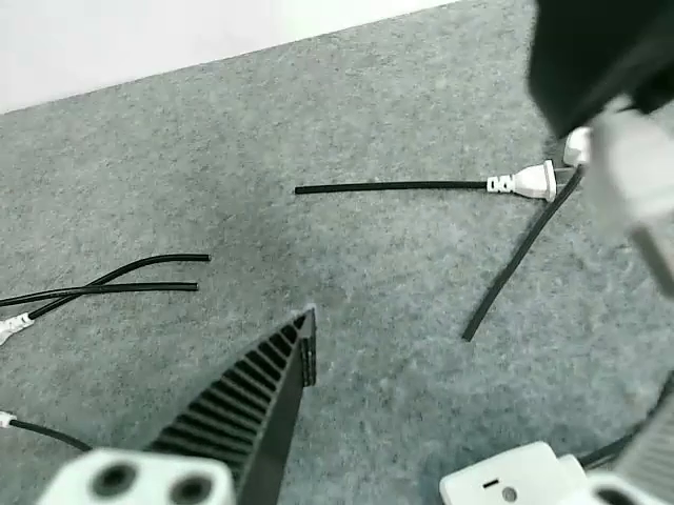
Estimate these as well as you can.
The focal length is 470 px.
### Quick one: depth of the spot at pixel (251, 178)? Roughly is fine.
Approximately 33 centimetres.

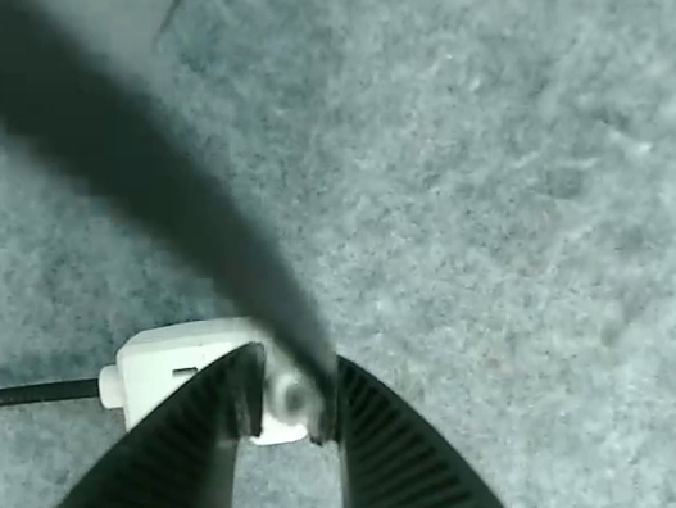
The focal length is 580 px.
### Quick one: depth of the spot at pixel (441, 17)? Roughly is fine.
Approximately 14 centimetres.

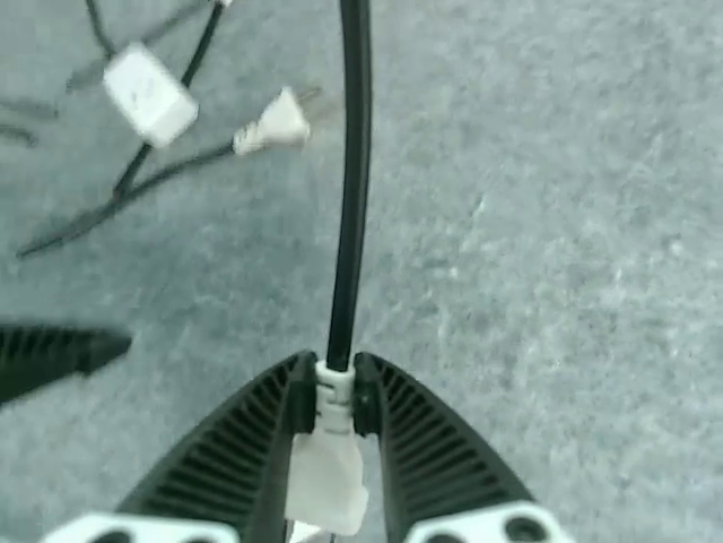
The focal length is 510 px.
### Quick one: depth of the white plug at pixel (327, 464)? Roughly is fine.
Approximately 13 centimetres.

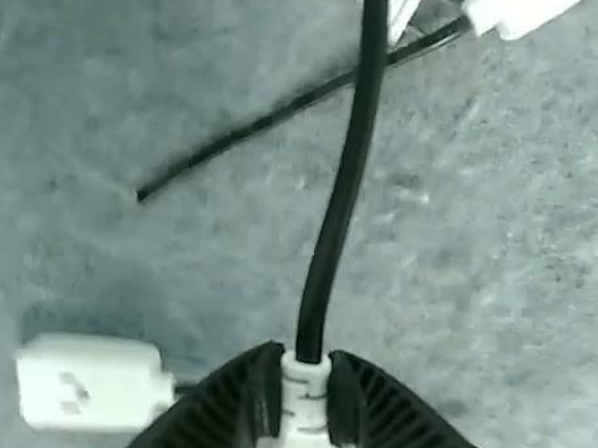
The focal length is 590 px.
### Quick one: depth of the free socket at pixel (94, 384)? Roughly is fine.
Approximately 22 centimetres.

